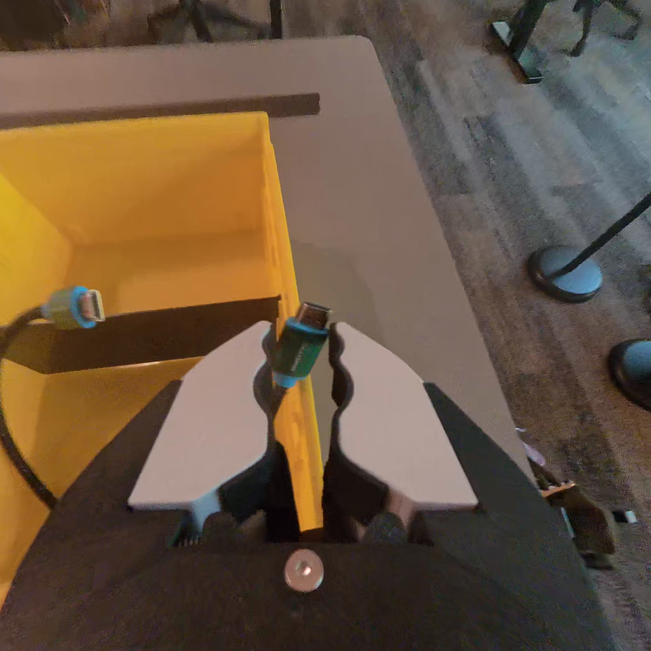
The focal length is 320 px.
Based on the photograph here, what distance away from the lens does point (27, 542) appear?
18.9 centimetres

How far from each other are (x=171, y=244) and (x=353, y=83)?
1.121 feet

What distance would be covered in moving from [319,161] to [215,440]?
37.8 cm

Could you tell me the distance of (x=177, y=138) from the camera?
9.55 inches

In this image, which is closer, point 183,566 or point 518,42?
point 183,566

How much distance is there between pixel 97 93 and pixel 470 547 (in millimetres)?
601

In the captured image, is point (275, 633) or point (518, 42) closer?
point (275, 633)

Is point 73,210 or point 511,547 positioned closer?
point 511,547

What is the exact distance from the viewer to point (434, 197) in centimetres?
142.3

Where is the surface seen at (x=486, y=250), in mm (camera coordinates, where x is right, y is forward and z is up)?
(605, 1303, 275)

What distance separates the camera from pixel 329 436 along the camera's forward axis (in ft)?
0.790

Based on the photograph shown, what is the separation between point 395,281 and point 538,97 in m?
2.085

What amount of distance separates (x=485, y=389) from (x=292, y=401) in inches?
6.74

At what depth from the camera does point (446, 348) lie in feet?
0.919

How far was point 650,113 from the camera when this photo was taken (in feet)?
5.763

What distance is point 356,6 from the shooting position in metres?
2.182

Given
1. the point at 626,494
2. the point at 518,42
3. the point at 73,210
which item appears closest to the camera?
the point at 73,210

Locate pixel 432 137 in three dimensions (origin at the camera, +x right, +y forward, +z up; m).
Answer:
(0.484, 1.608, 0.858)

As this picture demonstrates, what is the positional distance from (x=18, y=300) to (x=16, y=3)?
2191 millimetres

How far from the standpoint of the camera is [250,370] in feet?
0.315

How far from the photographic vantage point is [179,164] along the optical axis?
25.9 centimetres

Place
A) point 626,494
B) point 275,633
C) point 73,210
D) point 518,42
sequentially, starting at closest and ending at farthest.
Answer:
1. point 275,633
2. point 73,210
3. point 626,494
4. point 518,42

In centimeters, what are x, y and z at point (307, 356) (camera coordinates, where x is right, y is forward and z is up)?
(-0.8, 14.2, -1.5)
